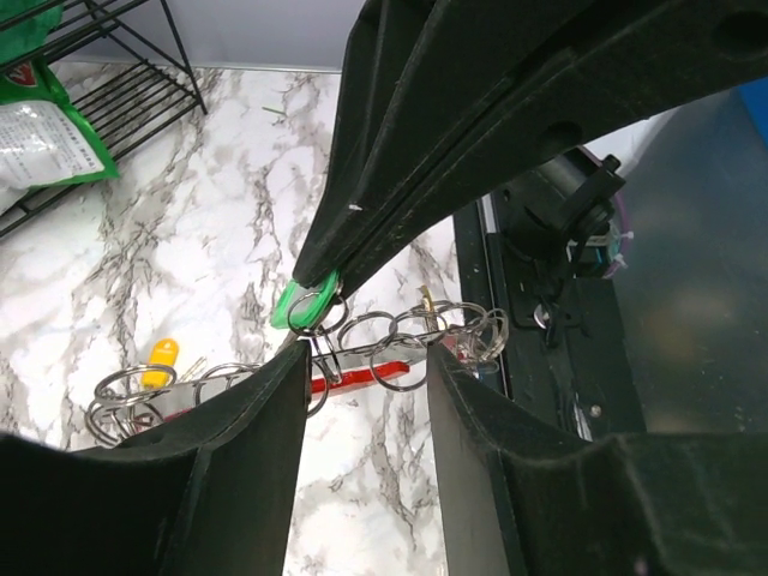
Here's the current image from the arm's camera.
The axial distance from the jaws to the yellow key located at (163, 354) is 14 centimetres.
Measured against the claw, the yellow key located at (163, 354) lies left.
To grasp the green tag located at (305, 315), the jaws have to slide left.
